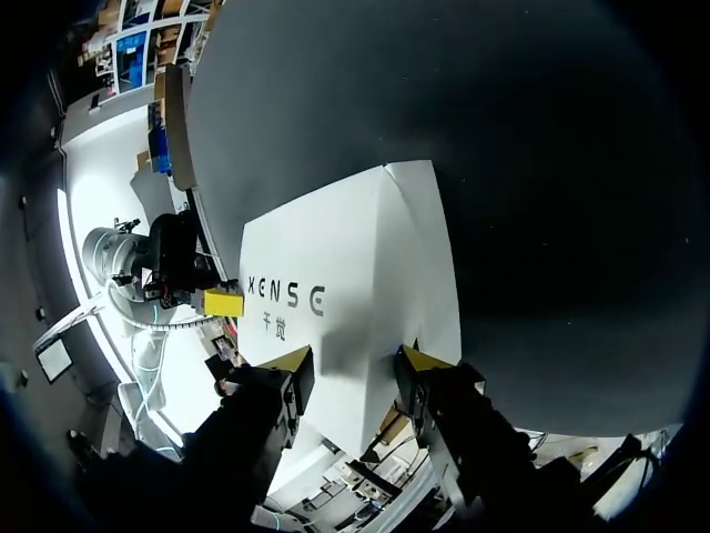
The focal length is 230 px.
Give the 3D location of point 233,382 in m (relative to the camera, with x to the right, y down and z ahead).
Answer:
(-0.042, 0.039, 0.064)

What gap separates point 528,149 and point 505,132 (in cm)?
1.4

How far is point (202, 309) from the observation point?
0.194 metres

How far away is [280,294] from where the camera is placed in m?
0.156

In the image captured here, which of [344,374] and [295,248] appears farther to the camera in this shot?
[295,248]

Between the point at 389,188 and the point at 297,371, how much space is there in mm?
86

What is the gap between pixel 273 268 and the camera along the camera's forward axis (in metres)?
0.168

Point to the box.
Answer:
(355, 289)

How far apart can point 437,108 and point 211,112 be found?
18.42 inches

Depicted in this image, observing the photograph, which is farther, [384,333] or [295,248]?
[295,248]

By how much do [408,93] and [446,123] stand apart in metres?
0.030

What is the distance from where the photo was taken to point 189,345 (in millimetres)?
2546

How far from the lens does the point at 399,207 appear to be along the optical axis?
0.333ft

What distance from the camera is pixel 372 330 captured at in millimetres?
96

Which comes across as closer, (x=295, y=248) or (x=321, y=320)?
(x=321, y=320)

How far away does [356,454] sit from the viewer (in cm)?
9.6

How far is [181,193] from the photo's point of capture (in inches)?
72.35

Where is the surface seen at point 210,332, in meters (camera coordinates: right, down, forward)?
(-2.085, 0.922, 2.736)
